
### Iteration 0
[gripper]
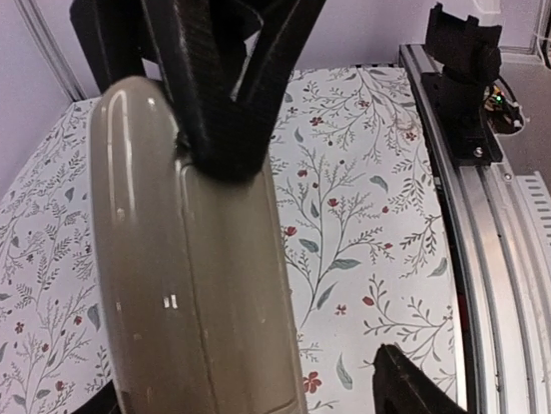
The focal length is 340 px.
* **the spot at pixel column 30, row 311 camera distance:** 335 mm
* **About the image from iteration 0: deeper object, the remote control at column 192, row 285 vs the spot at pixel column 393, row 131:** the spot at pixel column 393, row 131

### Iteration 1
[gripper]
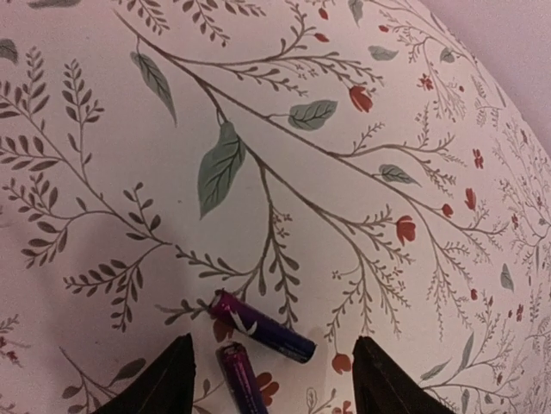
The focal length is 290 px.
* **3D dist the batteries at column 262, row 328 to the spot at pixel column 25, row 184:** 106 mm
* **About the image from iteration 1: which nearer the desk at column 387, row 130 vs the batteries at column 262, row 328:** the batteries
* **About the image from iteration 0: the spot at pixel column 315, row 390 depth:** 249 mm
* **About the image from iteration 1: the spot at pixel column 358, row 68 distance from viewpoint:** 154 mm
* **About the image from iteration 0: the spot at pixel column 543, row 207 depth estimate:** 301 mm
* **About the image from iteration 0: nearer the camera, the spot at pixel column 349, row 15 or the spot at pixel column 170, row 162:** the spot at pixel column 170, row 162
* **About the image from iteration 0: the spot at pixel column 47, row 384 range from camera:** 275 mm
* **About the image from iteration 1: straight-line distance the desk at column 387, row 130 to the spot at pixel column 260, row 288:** 109 mm
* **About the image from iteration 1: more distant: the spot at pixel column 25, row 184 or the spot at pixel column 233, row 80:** the spot at pixel column 233, row 80
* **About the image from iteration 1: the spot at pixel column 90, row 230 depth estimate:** 92 mm
